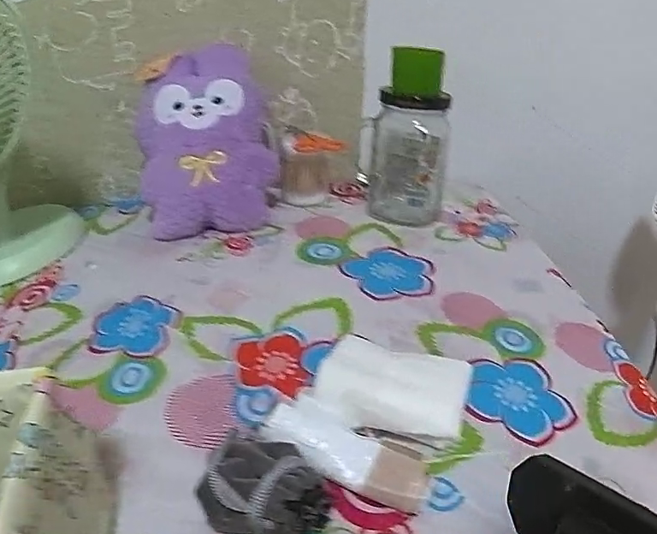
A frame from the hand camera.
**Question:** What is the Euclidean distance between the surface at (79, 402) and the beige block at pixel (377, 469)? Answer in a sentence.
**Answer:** The distance is about 20.5 centimetres.

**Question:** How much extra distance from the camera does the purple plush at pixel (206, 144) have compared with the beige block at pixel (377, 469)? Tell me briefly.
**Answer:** 25.3 centimetres more distance.

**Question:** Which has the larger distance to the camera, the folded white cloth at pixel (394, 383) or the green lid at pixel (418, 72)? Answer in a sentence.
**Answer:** That would be the green lid.

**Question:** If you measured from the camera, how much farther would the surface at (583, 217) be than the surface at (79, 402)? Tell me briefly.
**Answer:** Close to 42.8 centimetres.

